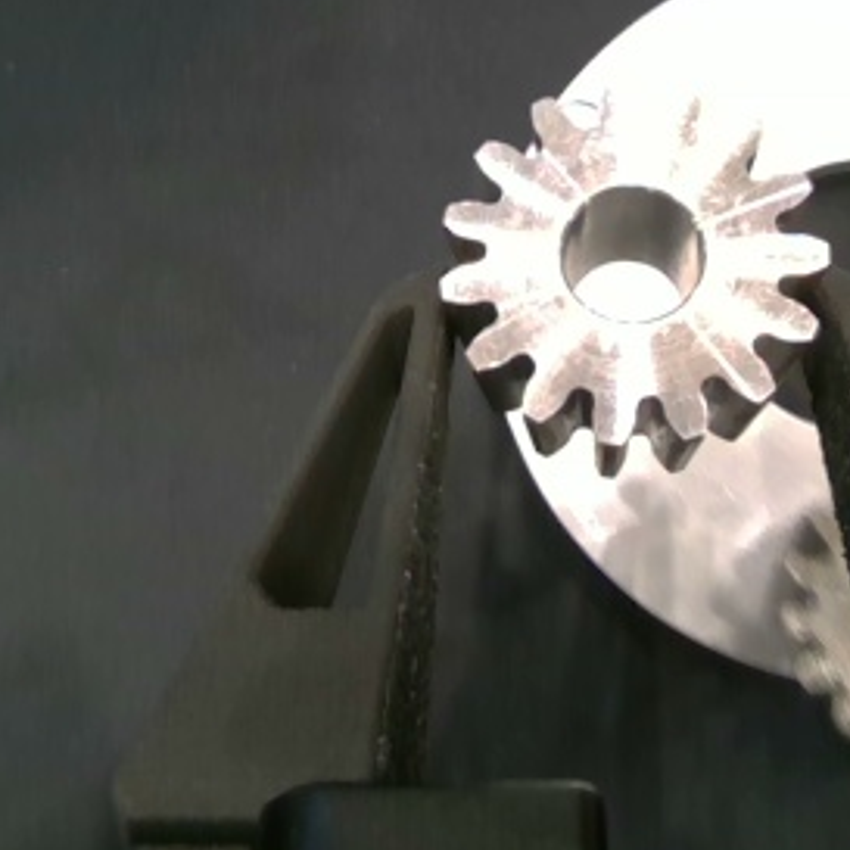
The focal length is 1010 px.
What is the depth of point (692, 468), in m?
0.187
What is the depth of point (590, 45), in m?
0.212
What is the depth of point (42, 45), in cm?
23.8
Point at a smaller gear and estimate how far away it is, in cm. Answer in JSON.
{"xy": [817, 611], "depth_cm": 16.1}
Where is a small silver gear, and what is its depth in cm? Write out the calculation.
Pixel: (636, 191)
Endpoints: (443, 288), (779, 288)
Size in the image = 779 − 443 = 336 px
Physical size ≈ 3.6 cm
Distance = focal length × physical size / size in the image = 1010 × 3.6 / 336 = 10.8 cm
